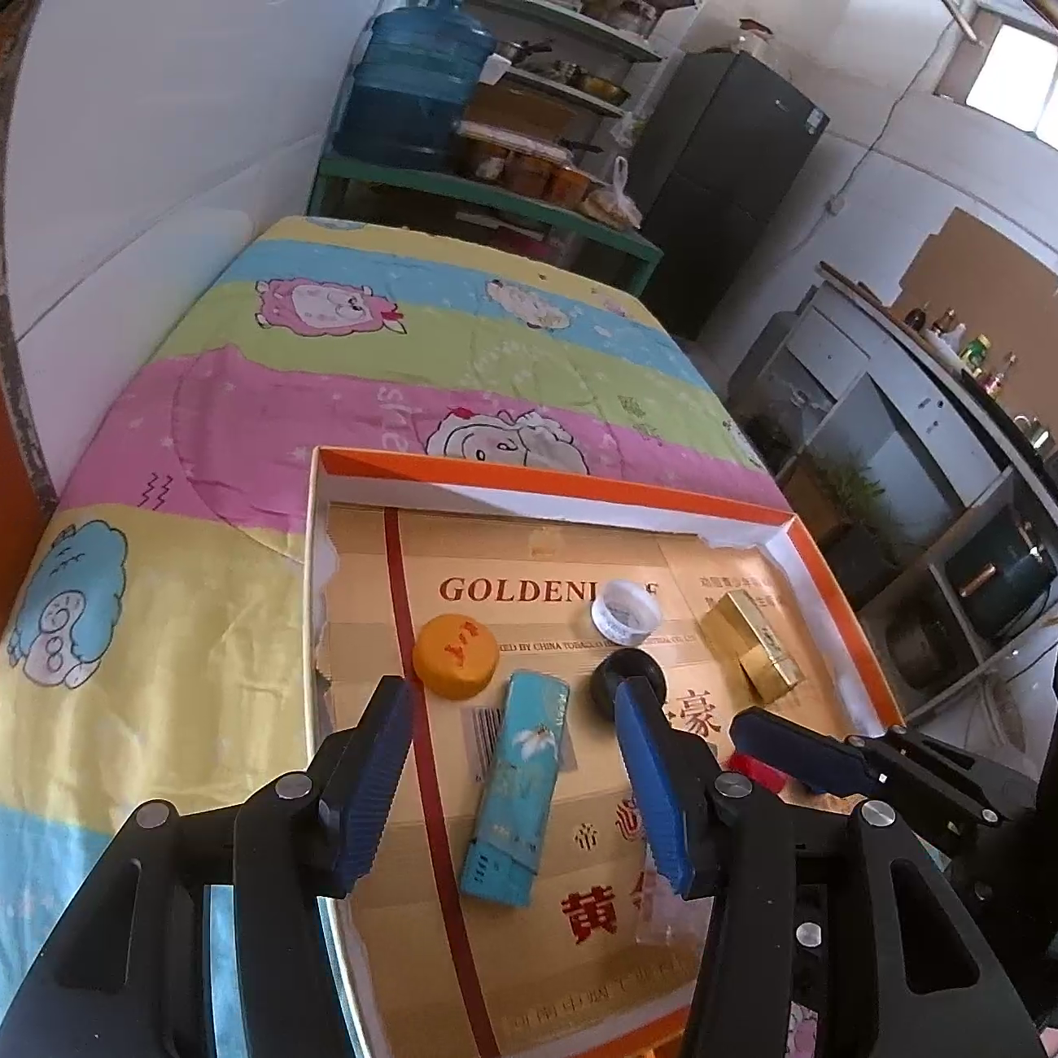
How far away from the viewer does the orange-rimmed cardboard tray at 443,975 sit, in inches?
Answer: Maybe 4.4 in.
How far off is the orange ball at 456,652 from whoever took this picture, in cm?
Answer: 16.8 cm.
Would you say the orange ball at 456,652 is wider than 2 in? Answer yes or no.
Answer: No.
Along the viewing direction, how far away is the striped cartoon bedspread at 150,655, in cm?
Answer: Around 13.8 cm.
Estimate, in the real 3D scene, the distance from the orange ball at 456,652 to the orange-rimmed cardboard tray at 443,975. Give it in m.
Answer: Around 0.110 m, point to point.
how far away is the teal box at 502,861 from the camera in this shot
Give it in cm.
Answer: That's 13.2 cm.
